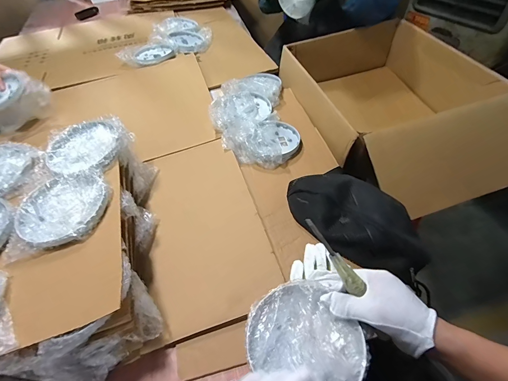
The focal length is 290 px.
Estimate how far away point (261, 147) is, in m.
0.686
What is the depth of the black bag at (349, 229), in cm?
54.6
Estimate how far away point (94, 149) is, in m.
0.535
